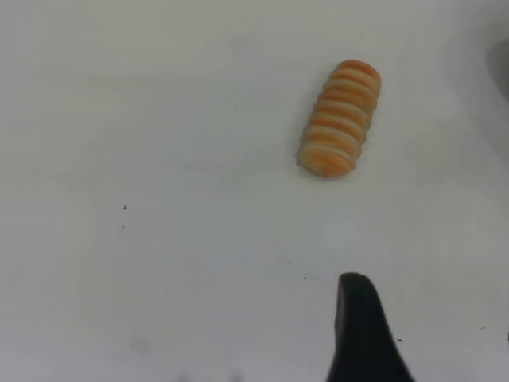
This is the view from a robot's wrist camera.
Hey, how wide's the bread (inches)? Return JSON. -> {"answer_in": 2.5}
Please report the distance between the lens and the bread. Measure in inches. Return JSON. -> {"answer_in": 20.0}
